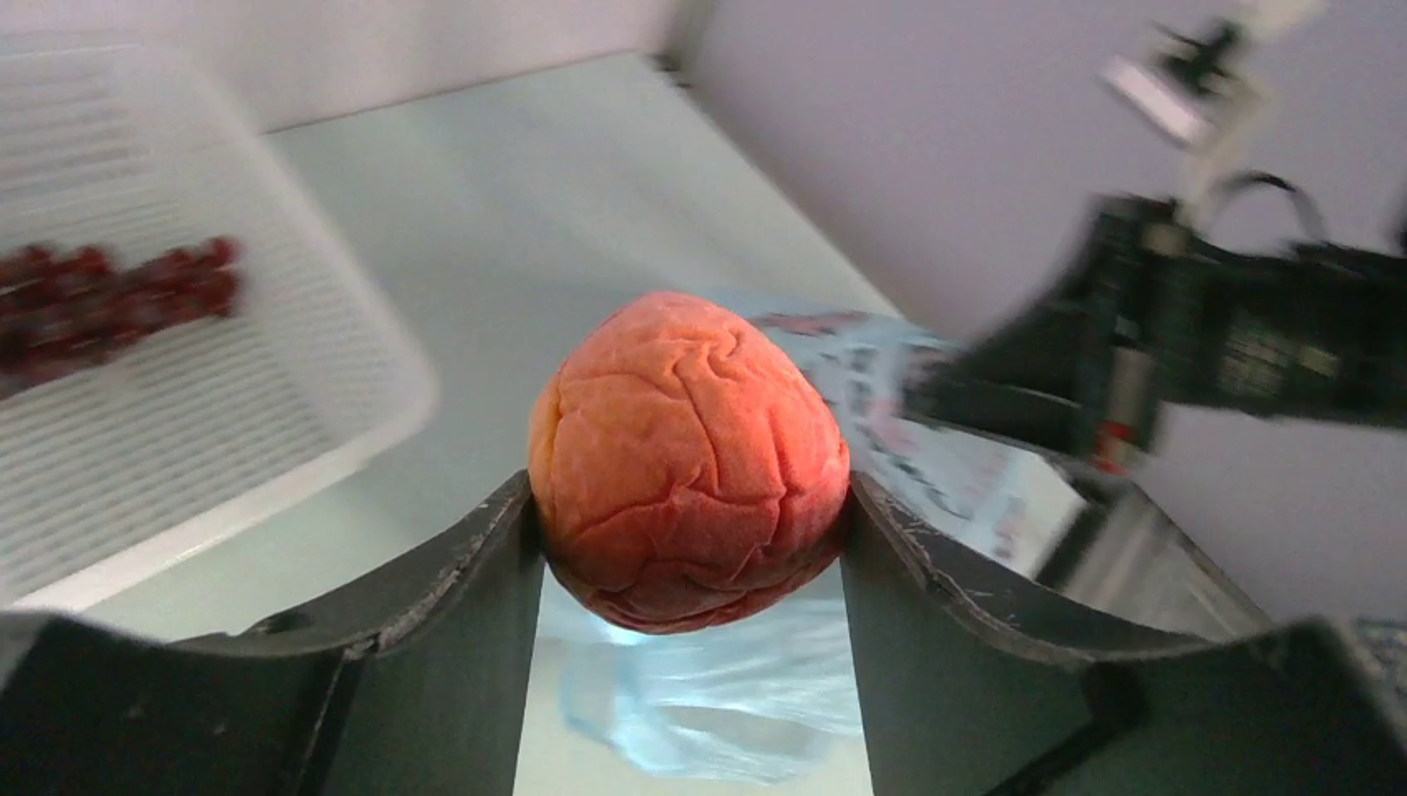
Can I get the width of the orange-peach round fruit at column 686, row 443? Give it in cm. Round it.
5
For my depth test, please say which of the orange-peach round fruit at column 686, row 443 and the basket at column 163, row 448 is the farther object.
basket
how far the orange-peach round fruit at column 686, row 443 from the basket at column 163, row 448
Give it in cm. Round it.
47
